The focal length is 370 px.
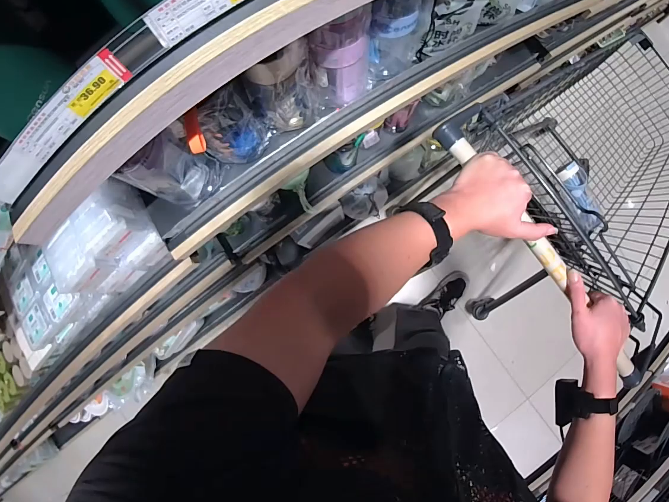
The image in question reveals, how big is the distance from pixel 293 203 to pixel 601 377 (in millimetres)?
741

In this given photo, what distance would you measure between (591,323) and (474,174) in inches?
10.14

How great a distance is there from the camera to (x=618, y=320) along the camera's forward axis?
38.3cm

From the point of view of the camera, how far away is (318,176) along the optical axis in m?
0.89

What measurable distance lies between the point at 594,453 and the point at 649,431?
1.36m

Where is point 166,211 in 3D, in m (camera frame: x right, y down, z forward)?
(-0.266, -0.055, 0.533)

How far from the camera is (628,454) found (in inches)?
40.31

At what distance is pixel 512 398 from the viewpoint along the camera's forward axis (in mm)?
1398

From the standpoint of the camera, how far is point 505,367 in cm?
137.2

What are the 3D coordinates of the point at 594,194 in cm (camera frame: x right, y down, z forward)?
(77.1, -15.7, 88.7)

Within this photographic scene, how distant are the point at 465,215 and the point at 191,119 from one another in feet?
1.03

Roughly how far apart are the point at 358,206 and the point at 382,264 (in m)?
0.74

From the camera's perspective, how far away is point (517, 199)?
1.310 ft

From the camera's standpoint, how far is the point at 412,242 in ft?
1.19

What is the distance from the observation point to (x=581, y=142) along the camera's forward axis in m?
0.90

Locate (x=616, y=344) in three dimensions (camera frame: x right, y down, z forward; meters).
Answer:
(0.370, 0.139, 0.375)

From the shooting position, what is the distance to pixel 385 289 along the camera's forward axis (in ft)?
1.12
